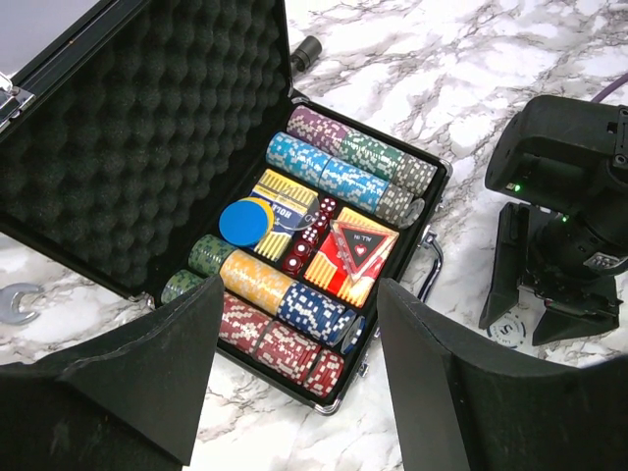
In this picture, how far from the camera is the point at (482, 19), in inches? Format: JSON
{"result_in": 22.5}

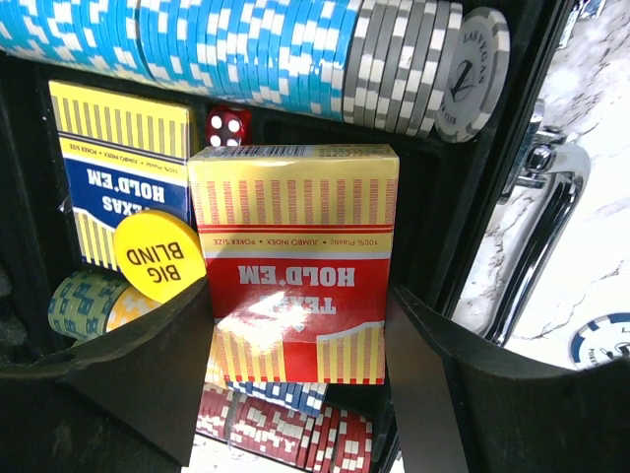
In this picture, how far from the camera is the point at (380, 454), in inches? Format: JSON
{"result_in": 7.6}

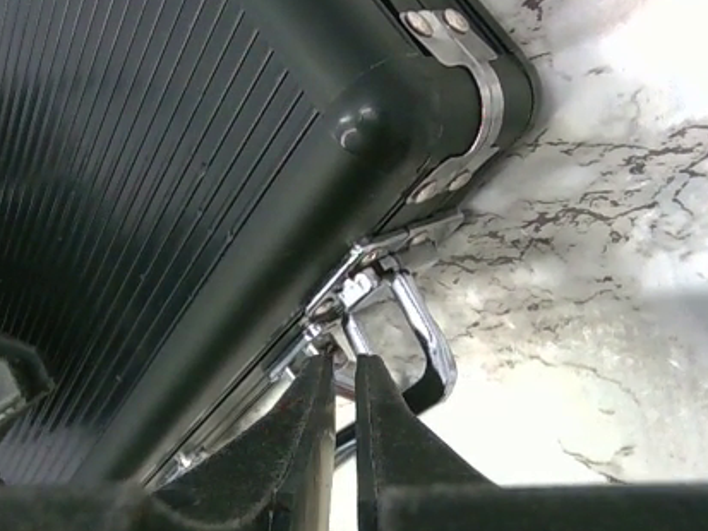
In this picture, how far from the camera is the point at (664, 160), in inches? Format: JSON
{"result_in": 5.7}

